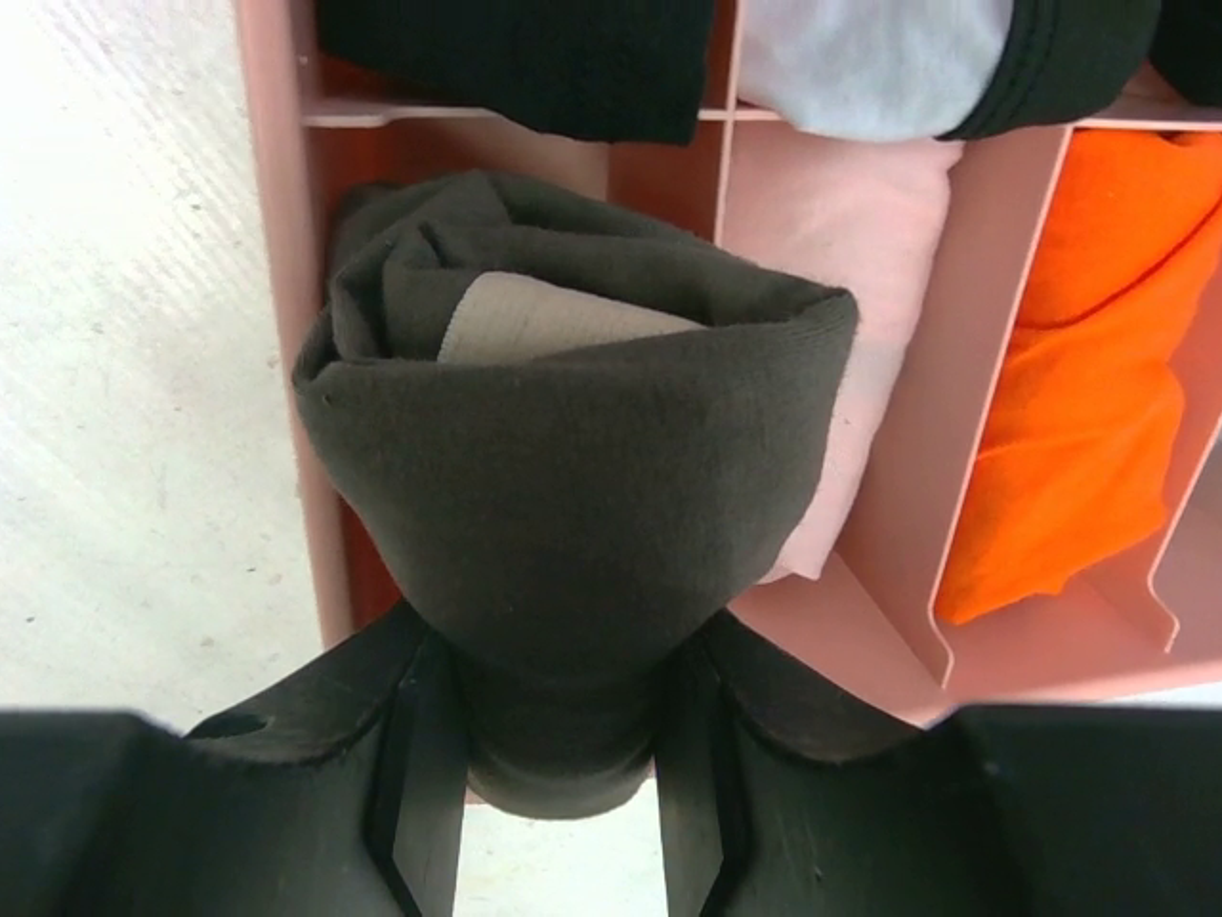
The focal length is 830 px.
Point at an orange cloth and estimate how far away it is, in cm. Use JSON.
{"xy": [1064, 488], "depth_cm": 16.3}
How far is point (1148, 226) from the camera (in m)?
0.142
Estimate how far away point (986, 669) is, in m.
0.178
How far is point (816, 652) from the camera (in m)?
0.097
